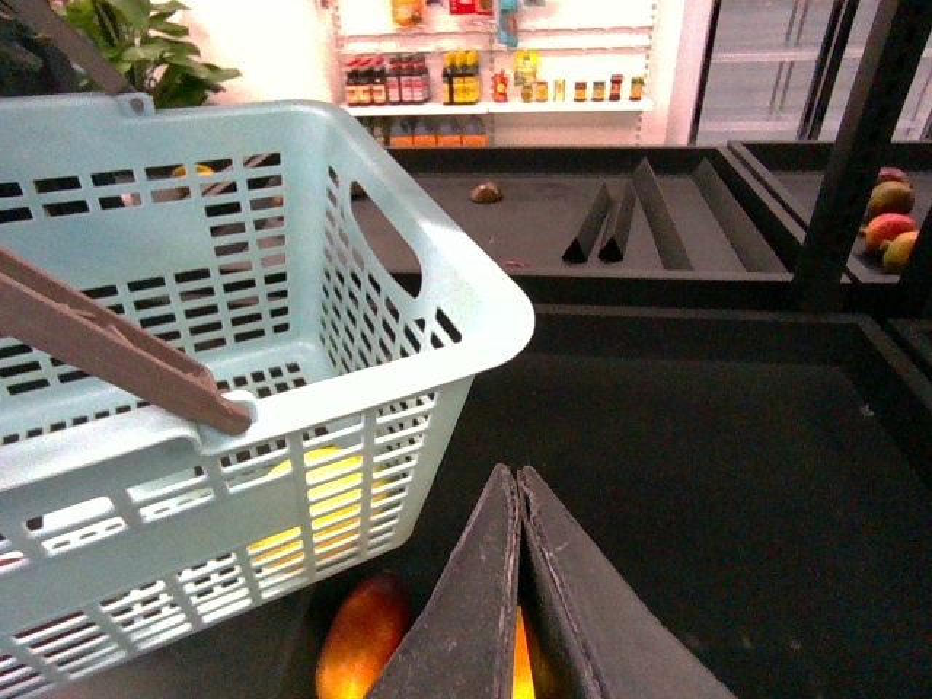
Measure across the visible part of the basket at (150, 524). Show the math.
True size ≈ 29.4 cm
Edges: (266, 104), (266, 600)
Size in the image = 600 - 104 = 496 px
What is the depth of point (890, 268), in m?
0.98
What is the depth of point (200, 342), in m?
0.43
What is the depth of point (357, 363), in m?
0.39
